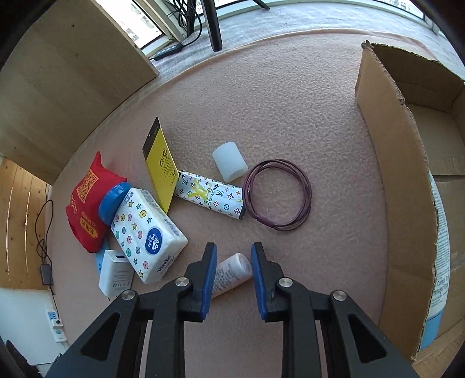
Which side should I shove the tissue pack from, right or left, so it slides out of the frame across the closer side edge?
Right
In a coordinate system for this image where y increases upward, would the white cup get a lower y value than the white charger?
No
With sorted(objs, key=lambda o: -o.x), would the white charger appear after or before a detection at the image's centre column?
After
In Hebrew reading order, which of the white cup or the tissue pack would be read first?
The white cup
